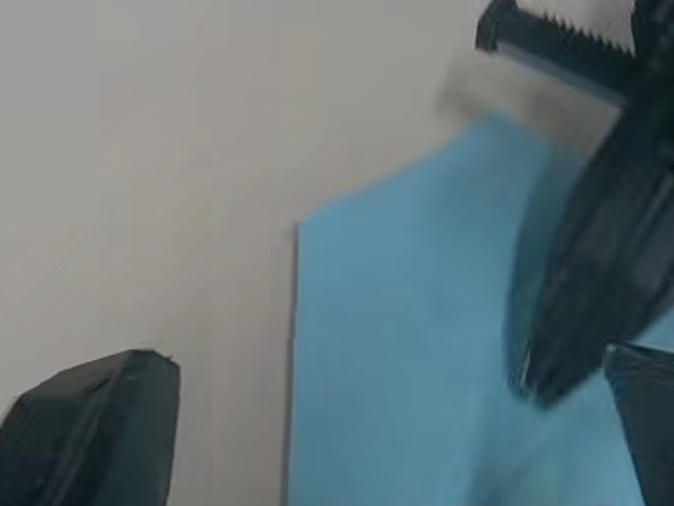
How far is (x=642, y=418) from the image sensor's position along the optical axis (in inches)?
3.56

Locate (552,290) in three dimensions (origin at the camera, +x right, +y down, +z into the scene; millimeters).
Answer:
(43, 8, 144)

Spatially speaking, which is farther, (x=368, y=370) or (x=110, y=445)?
(x=368, y=370)

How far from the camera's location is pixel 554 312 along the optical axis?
141 millimetres

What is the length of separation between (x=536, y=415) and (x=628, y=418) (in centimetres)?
4.4

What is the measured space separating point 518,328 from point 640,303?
2.6cm

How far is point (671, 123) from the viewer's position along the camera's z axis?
0.140 m

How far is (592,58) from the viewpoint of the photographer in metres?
0.165

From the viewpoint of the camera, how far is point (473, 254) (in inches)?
6.52

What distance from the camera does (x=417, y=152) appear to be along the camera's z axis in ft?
0.628

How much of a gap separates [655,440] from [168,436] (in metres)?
0.062

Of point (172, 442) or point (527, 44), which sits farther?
point (527, 44)

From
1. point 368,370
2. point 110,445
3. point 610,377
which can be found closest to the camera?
point 110,445

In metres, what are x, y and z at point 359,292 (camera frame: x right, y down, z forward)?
(0.005, 0.009, 0.157)

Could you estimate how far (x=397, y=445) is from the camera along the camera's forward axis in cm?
13.3

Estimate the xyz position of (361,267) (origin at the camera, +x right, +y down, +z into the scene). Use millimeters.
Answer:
(5, 3, 162)

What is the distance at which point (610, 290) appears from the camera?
0.447 feet

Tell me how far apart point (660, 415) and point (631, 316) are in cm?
5.3

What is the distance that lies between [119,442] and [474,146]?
146mm

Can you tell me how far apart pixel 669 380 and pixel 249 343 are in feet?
0.272

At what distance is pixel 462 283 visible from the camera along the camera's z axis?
15.9cm

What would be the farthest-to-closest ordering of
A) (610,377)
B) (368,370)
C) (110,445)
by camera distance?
(368,370), (610,377), (110,445)

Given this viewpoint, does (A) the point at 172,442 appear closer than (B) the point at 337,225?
Yes
